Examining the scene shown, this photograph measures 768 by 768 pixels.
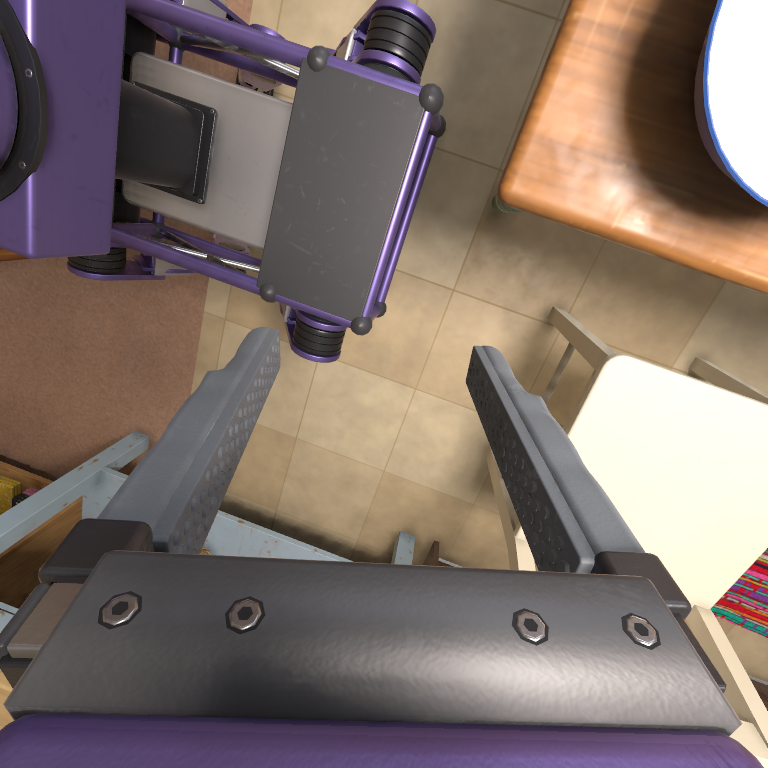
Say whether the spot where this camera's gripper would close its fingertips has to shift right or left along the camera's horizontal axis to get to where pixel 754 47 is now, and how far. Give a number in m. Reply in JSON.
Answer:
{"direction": "right", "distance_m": 0.256}

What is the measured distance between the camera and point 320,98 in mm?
537

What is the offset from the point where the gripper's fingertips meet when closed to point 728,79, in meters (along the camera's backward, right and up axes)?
(-0.127, 0.245, 0.202)

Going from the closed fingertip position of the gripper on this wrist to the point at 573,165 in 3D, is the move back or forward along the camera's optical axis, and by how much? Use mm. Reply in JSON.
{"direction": "forward", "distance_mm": 163}

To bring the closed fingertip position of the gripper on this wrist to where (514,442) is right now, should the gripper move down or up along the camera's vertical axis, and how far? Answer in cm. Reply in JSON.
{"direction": "down", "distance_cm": 2.7}

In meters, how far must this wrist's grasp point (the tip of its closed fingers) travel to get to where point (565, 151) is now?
0.275

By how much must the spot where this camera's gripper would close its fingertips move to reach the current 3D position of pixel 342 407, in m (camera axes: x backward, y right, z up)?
(-1.139, -0.126, -0.084)

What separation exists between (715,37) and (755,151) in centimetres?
8.4

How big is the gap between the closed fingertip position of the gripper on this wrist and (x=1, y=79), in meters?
0.302

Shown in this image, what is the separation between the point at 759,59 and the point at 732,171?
116 millimetres

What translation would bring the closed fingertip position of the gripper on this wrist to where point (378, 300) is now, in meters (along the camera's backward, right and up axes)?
(-0.590, -0.007, 0.139)

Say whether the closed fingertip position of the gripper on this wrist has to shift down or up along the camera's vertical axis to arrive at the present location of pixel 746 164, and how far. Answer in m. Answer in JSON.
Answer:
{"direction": "up", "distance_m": 0.143}

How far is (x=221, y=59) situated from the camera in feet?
2.196

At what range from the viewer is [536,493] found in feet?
0.328

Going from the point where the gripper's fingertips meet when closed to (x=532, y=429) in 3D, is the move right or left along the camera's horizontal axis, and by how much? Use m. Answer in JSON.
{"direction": "right", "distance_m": 0.044}

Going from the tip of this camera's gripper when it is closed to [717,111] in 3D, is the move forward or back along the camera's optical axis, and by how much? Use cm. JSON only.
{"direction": "forward", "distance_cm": 12.5}

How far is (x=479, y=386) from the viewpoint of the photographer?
0.495 ft

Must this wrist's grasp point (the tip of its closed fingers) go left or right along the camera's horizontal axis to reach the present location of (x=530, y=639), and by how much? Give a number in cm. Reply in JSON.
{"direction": "right", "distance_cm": 2.2}

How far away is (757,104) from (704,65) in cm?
10.5

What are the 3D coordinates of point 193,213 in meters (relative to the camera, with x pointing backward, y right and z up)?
(-0.644, -0.291, 0.261)
